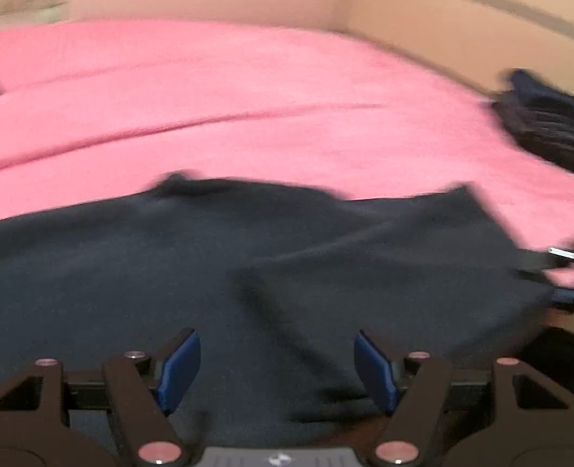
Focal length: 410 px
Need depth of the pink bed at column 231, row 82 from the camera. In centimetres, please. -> 61.6
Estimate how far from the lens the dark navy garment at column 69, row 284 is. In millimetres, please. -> 207
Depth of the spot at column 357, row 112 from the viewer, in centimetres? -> 61.5
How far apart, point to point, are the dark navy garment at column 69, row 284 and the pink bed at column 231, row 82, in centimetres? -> 49.2
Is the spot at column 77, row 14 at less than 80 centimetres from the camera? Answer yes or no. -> no
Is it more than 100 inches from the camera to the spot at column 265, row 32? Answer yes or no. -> no
